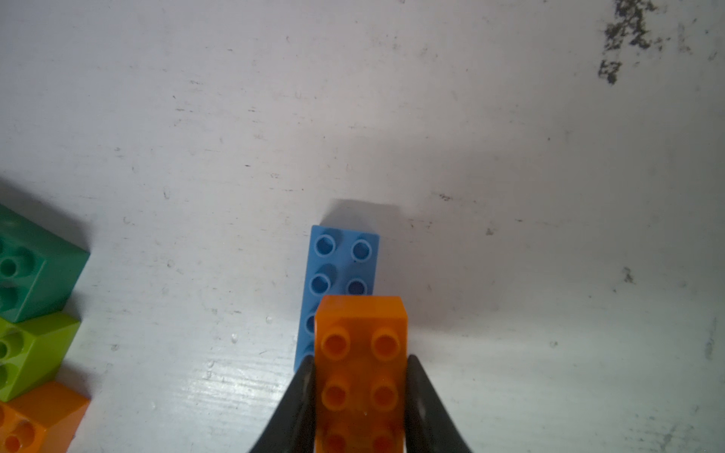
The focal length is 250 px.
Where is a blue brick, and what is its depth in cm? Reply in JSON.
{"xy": [343, 250], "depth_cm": 11.5}
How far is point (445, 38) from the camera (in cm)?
13.6
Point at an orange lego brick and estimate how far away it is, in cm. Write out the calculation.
Position in the image: (361, 324)
Endpoints: (315, 374), (405, 374)
Size in the image = 405 − 315 = 90 px
Actual size ≈ 3.0 cm
Distance from the camera = focal length × actual size / size in the image = 250 × 3.0 / 90 = 8.3 cm
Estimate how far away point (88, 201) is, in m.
0.132
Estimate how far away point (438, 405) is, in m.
0.070
